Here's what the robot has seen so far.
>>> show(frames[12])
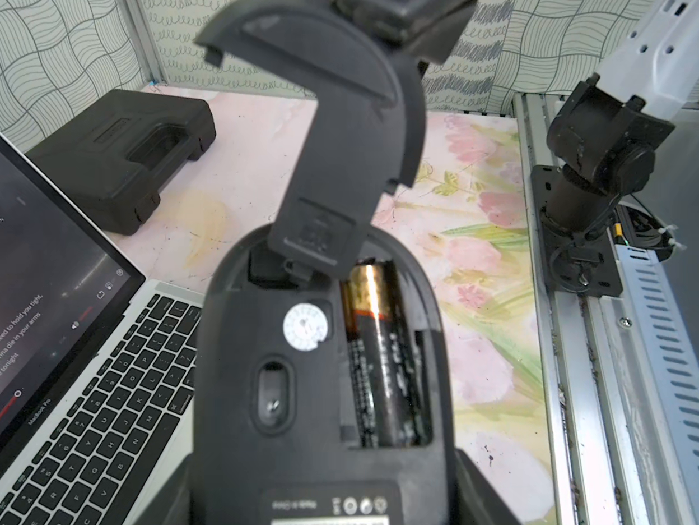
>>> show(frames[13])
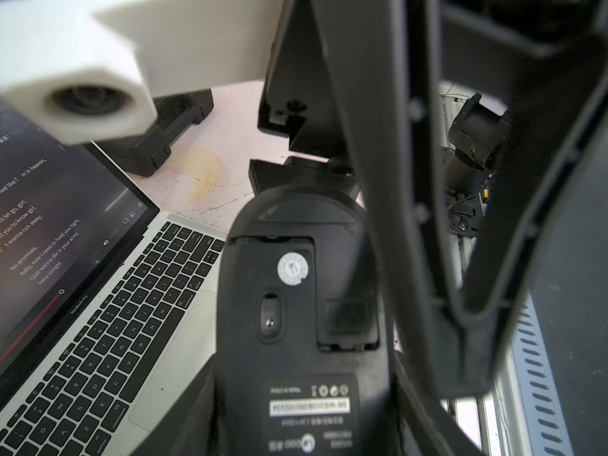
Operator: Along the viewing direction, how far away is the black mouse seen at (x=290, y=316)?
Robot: 0.08 meters
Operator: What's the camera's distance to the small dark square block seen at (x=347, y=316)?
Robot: 0.08 meters
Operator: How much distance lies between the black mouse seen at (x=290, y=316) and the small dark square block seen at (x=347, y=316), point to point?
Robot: 0.02 meters
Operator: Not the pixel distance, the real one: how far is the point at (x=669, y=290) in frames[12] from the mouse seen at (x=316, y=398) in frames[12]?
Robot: 0.47 meters
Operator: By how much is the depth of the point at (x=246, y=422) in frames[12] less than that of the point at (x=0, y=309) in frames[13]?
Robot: 0.18 meters
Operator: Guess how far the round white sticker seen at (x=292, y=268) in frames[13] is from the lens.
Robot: 0.08 meters
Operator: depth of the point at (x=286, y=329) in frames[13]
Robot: 0.08 meters
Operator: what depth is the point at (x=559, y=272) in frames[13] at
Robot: 0.37 meters
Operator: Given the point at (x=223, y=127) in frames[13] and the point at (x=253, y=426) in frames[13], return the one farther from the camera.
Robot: the point at (x=223, y=127) in frames[13]
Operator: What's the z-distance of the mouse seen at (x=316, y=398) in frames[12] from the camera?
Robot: 0.08 meters
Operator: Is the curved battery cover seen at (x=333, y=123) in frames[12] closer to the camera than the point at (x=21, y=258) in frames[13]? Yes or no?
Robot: yes
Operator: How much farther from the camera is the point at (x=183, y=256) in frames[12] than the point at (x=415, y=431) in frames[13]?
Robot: 0.38 meters
